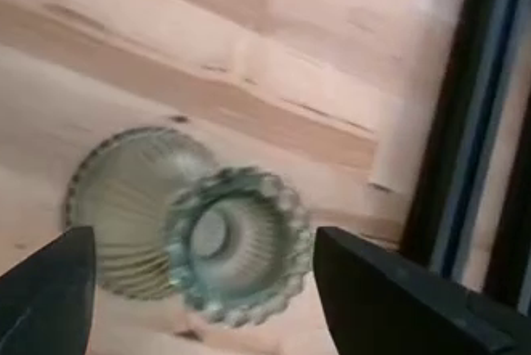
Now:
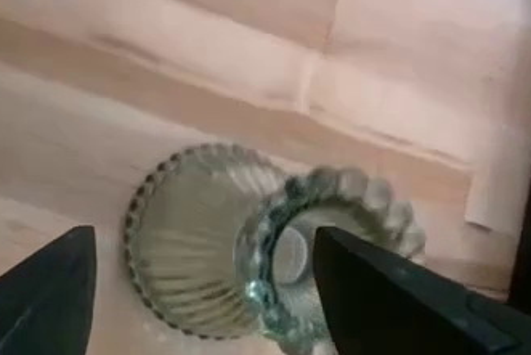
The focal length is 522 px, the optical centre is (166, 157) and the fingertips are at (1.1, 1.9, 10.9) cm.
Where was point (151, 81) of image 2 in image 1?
[99, 50]
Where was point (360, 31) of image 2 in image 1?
[290, 13]
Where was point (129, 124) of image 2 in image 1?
[78, 89]
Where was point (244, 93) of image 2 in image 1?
[184, 65]
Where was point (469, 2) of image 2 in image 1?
out of view
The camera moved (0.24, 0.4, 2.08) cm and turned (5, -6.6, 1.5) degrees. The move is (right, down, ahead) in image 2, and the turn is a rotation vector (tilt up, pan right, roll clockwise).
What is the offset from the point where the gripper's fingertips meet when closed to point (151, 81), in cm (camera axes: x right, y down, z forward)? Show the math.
In image 1: (99, 50)
Lens distortion: small
Without the rotation = (99, 50) rotated by (-5, 6.6, -1.5) degrees = (158, 98)
Parallax in y = 98 - 81 = 17 px
Pixels from centre = 98 - 157 = -59 px
Depth = (focal length × move down - pixels from centre × move ahead) / parallax = (522 × 0.4 - (-59) × 2.08) / 17 = (208.8 - (-122.72)) / 17 = 331.52 / 17 = 19.5 cm
Right of the camera = (x - centre x) × depth / focal length = (151 - 166) × 19.5 / 522 = -0.6 cm
Down from the camera = (y - centre y) × depth / focal length = (81 - 157) × 19.5 / 522 = -2.8 cm
Offset = (right, down, depth) - fingertips = (-0.6, -2.8, 19.5) - (1.1, 1.9, 10.9) = (-1.7, -4.7, 8.6) cm
Between the fingers? no
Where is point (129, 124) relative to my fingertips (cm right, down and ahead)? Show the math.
In image 1: (78, 89)
Lens distortion: small
Without the rotation = (78, 89) rotated by (-5, 6.6, -1.5) degrees = (138, 137)
Parallax in y = 137 - 124 = 13 px
Pixels from centre = 137 - 157 = -20 px
Depth = (focal length × move down - pixels from centre × move ahead) / parallax = (522 × 0.4 - (-20) × 2.08) / 13 = (208.8 - (-41.6)) / 13 = 250.4 / 13 = 19.3 cm
Right of the camera = (x - centre x) × depth / focal length = (129 - 166) × 19.3 / 522 = -1.4 cm
Down from the camera = (y - centre y) × depth / focal length = (124 - 157) × 19.3 / 522 = -1.2 cm
Offset = (right, down, depth) - fingertips = (-1.4, -1.2, 19.3) - (1.1, 1.9, 10.9) = (-2.5, -3.1, 8.4) cm
Between the fingers? no
